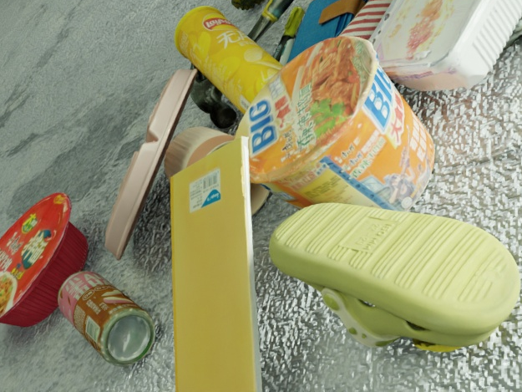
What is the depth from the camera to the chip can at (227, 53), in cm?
85.9
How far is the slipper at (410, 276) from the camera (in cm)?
53.6
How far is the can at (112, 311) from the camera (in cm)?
79.0
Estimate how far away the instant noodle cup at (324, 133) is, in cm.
64.7
